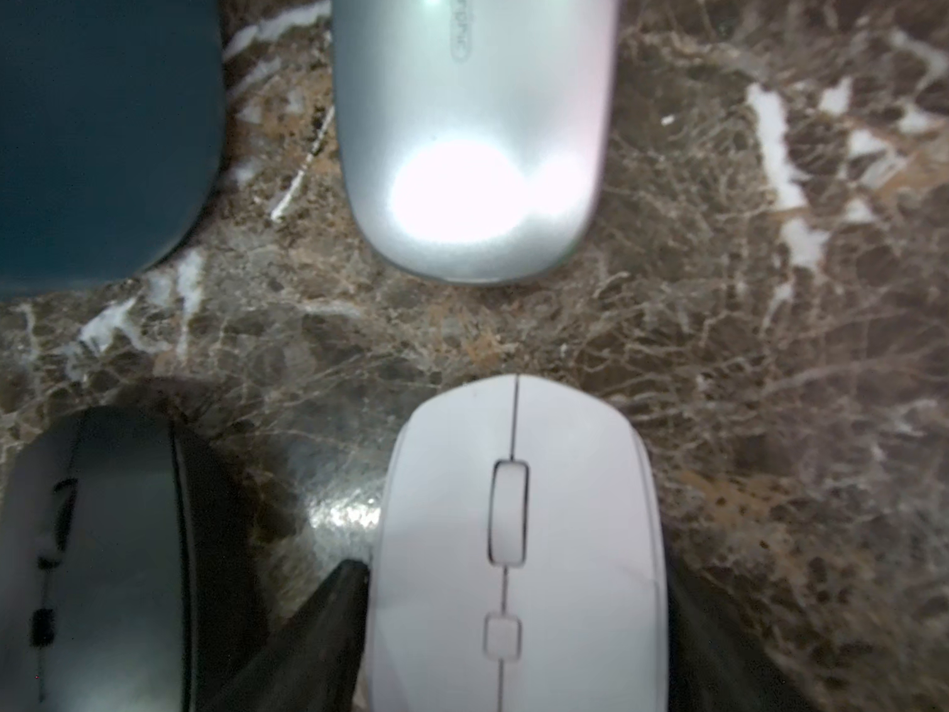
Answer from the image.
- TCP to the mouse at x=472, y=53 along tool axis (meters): 0.030
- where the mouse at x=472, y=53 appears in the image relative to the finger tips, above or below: above
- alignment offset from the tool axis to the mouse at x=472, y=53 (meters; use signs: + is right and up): [-0.007, 0.098]
